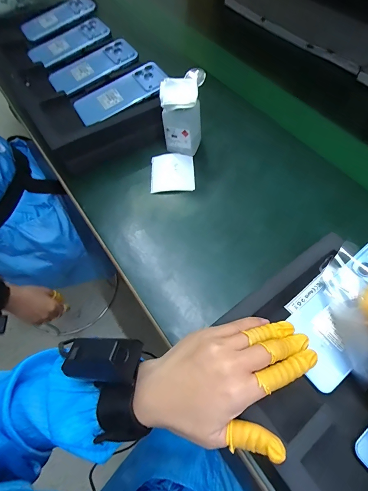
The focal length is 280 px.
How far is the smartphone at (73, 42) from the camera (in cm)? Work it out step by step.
Edge pixels: (32, 62), (105, 24)
Real span parallel to the image plane ~ 16.6 cm
Span in the image = sqrt((105 - 32)**2 + (62 - 24)**2) = 82 px
Depth = focal length * real span / span in the image = 280 * 16.6 / 82 = 56.7 cm
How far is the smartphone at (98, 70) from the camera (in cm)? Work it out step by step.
Edge pixels: (53, 88), (132, 46)
Real span parallel to the image plane ~ 16.8 cm
Span in the image = sqrt((132 - 53)**2 + (88 - 46)**2) = 89 px
Depth = focal length * real span / span in the image = 280 * 16.8 / 89 = 52.9 cm
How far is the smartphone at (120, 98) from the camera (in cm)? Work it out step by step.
Edge pixels: (79, 117), (163, 71)
Real span parallel to the image plane ~ 16.7 cm
Span in the image = sqrt((163 - 79)**2 + (117 - 71)**2) = 96 px
Depth = focal length * real span / span in the image = 280 * 16.7 / 96 = 48.7 cm
